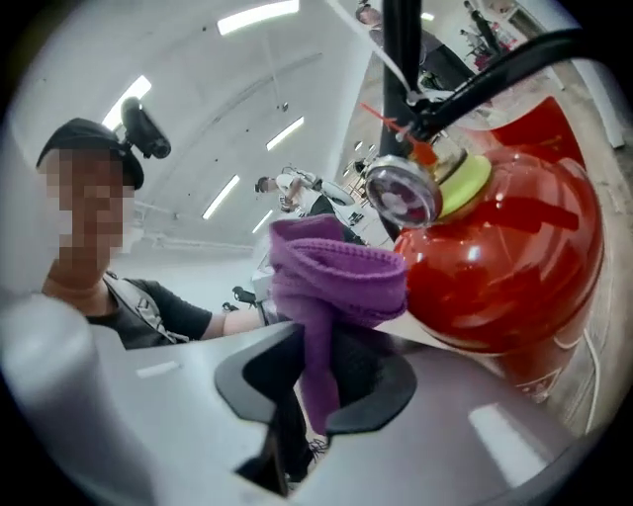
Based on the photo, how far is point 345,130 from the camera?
3.94 meters

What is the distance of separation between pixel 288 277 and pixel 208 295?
417.8 cm

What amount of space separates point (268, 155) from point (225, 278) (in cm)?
405.0

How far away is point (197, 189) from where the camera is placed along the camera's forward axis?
298.4 centimetres

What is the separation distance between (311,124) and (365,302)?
5471mm

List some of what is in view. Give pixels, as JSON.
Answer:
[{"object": "red fire extinguisher", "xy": [513, 258]}]

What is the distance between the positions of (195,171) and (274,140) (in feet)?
6.53

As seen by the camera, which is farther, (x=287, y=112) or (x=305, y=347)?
(x=287, y=112)

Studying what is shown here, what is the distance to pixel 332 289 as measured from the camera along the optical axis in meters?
0.10

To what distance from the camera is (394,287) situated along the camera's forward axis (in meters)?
0.09

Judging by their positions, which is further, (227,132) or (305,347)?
(227,132)

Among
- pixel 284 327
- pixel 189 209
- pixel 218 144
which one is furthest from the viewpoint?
pixel 189 209

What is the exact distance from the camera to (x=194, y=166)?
2477mm

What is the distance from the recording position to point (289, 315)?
100mm

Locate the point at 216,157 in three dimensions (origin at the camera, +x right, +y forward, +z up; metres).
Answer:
(-2.511, 2.817, 2.215)

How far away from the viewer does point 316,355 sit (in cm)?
9.4

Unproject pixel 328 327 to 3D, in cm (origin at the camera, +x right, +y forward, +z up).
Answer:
(0.6, 9.5, -5.3)

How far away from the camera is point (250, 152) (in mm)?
3563
